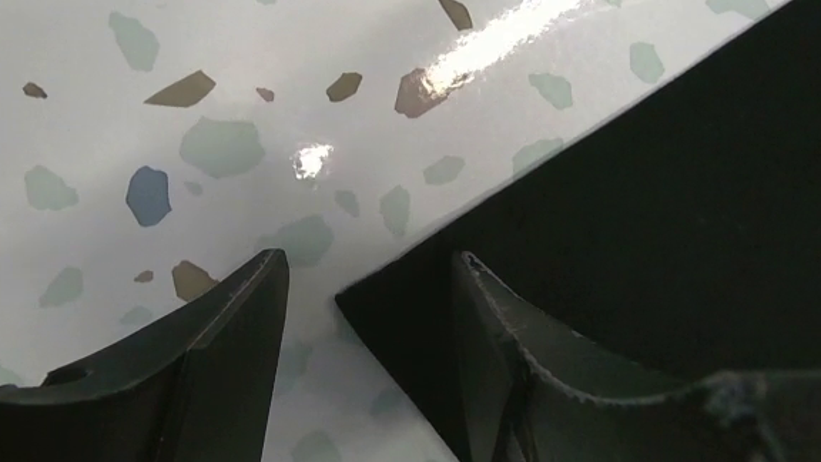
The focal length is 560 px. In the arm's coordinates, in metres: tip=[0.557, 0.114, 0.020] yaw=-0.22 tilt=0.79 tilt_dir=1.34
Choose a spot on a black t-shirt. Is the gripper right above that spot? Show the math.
Black t-shirt: at (646, 208)
Where the gripper would land: (368, 257)
Gap right in the image ≈ 0.079 m
Gap up in the image ≈ 0.014 m
Image right, in the arm's axes = (cos(yaw), sin(yaw)) = (cos(-0.22), sin(-0.22)) = (0.976, -0.218)
Image up, in the arm's axes = (-sin(yaw), cos(yaw)) = (0.218, 0.976)
Move = gap right × image right + gap up × image up = 0.079 × (0.976, -0.218) + 0.014 × (0.218, 0.976) = (0.080, -0.004) m
Goal = tip + move = (0.557, 0.114) + (0.080, -0.004) = (0.637, 0.110) m
Length of the move = √(0.080² + (-0.004)²) = 0.080 m
Lined up (within 0.02 m)? 0.080 ≥ 0.02, so no
